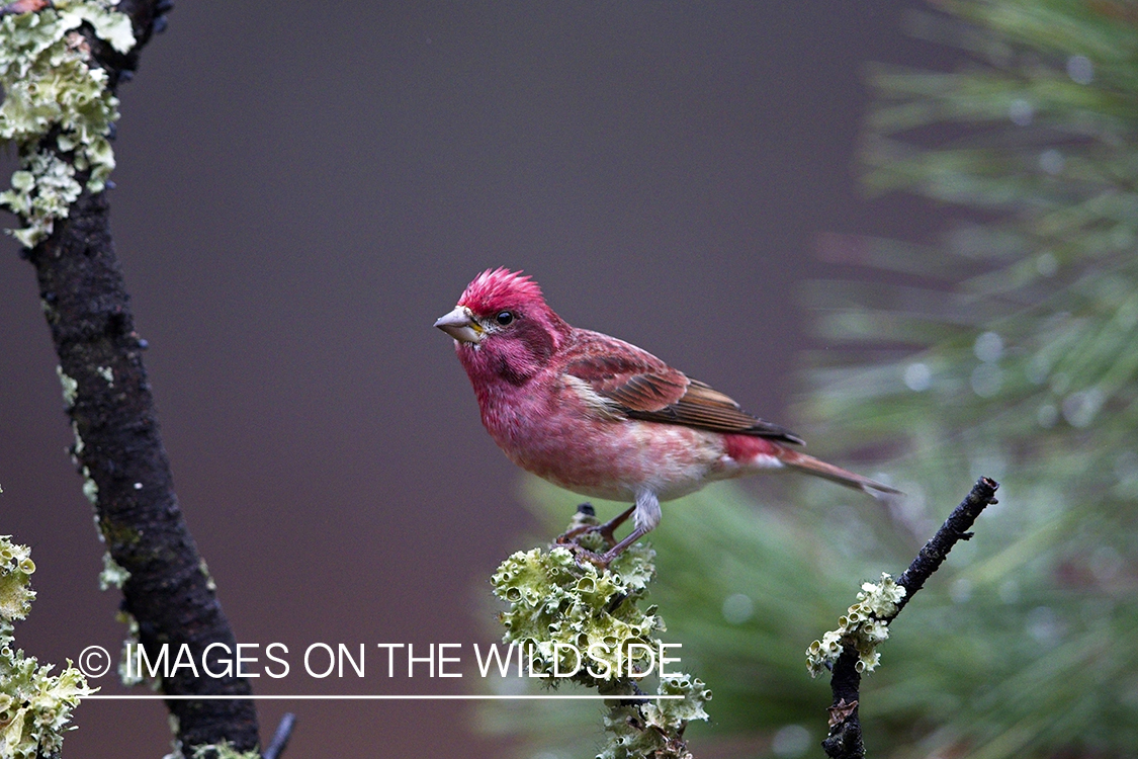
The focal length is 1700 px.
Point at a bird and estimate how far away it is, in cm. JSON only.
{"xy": [609, 411], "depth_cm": 53.0}
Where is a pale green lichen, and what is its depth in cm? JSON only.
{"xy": [859, 628], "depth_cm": 41.2}
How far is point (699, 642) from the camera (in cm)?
61.4
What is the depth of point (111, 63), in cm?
50.5
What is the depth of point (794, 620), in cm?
61.6
